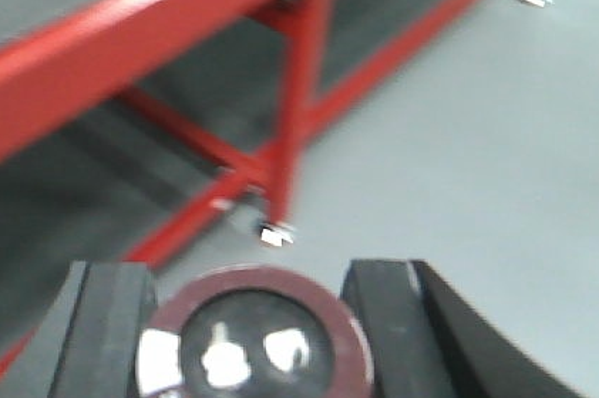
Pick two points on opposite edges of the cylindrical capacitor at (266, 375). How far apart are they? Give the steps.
Physical size ~ 3.0 cm
Endpoints: (137, 375), (372, 375)
Apparent size = 372 - 137 = 235 px
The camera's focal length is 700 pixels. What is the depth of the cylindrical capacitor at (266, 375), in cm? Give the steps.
Distance from the camera = focal length * physical size / apparent size = 700 * 3.0 / 235 = 8.9 cm
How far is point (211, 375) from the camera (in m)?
0.091
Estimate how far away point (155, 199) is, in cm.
151.4
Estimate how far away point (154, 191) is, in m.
1.529
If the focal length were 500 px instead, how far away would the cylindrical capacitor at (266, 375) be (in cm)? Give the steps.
Distance from the camera = focal length * physical size / apparent size = 500 * 3.0 / 235 = 6.4 cm
